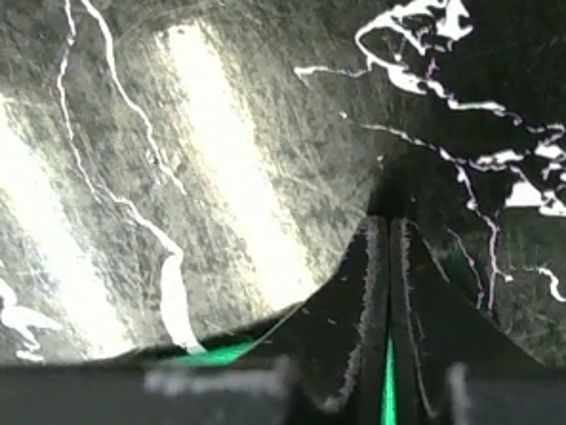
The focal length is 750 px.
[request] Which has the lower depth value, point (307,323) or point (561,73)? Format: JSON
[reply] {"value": "point (307,323)"}
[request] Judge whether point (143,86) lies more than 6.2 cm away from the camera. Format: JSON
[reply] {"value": true}
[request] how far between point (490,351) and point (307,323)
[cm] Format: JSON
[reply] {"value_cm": 2}
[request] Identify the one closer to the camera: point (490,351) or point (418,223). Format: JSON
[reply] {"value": "point (490,351)"}
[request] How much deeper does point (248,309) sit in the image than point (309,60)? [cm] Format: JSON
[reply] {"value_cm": 3}
